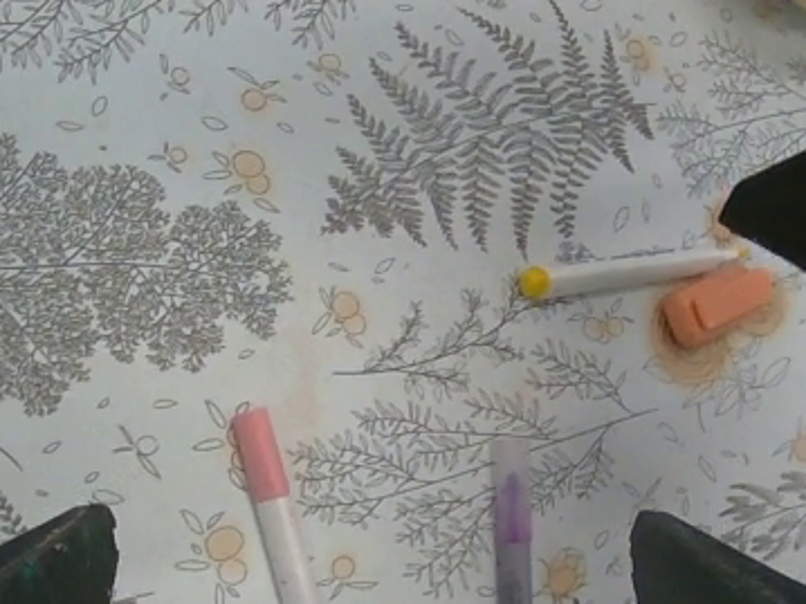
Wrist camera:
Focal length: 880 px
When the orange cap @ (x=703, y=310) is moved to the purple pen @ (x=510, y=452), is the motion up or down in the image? Down
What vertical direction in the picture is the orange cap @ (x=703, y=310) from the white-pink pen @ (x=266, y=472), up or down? Up
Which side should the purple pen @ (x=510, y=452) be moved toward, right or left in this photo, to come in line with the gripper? Left
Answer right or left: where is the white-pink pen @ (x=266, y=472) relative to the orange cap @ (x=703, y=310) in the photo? Left
